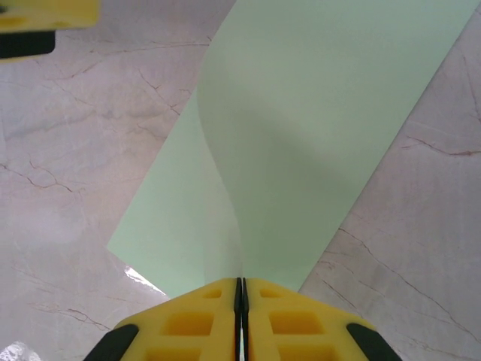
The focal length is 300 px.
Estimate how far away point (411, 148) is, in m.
0.128
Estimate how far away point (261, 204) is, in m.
0.142
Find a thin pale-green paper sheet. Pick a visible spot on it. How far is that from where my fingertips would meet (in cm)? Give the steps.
Where the fingertips would meet: at (241, 292), depth ~ 9.3 cm
Thin pale-green paper sheet: at (310, 86), depth ~ 14.0 cm
Ahead = object depth - fingertip depth = 14.0 - 9.3 = 4.7 cm
Right of the fingertips ~ 3.3 cm
Down from the fingertips ~ -8.0 cm
Straight-line distance = sqrt(ahead**2 + right**2 + down**2) = sqrt(4.7**2 + 3.3**2 + (-8.0)**2) = 9.8 cm
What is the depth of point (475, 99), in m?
0.123
